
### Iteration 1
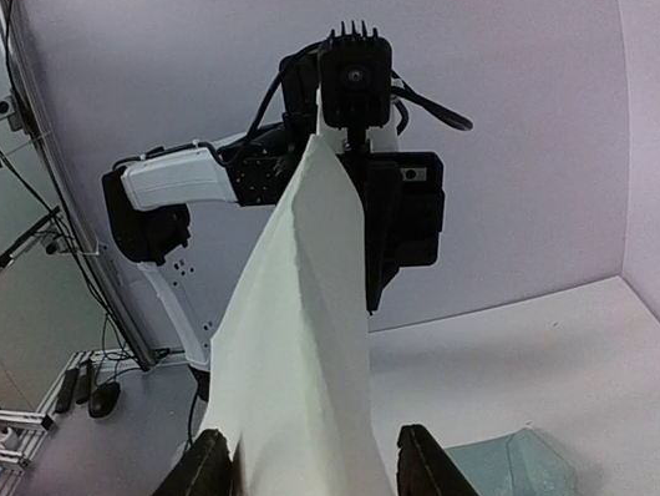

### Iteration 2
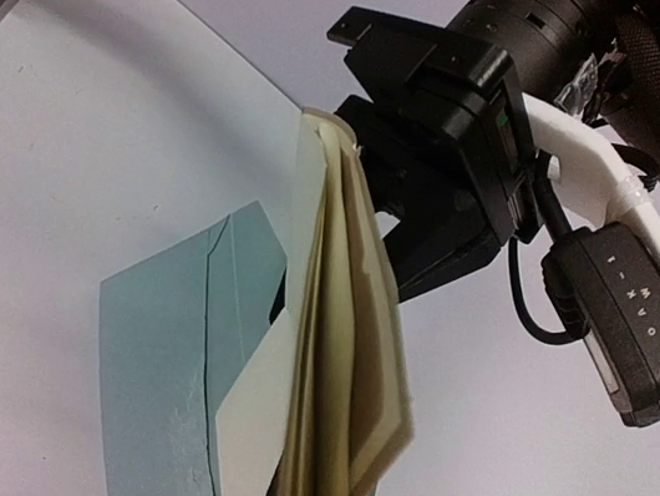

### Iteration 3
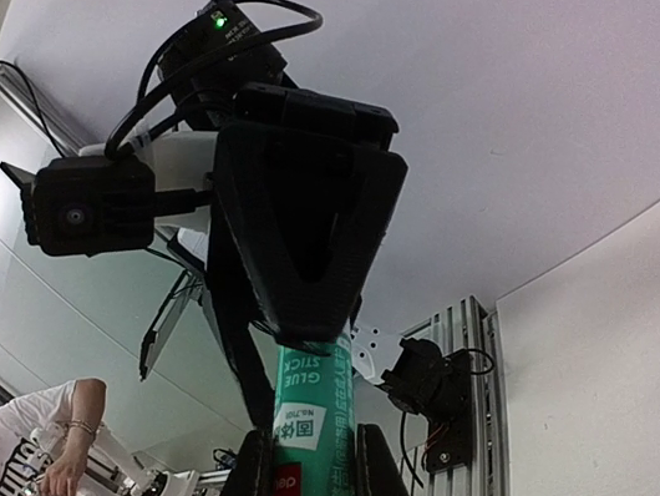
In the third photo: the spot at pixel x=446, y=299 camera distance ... 28.1 inches
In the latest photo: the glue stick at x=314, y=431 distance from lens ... 3.4 inches
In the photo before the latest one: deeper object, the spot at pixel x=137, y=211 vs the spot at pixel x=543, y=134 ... the spot at pixel x=137, y=211
